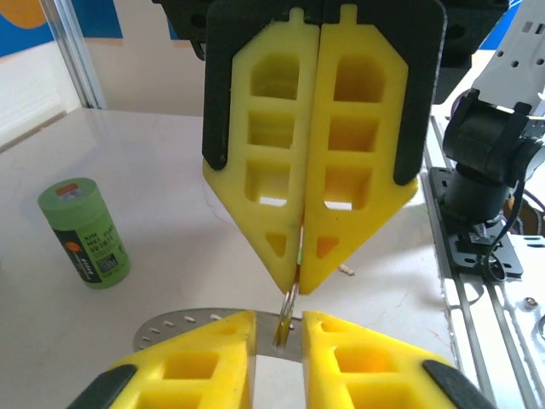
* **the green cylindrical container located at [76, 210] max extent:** 4 inches
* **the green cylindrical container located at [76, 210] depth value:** 11 inches
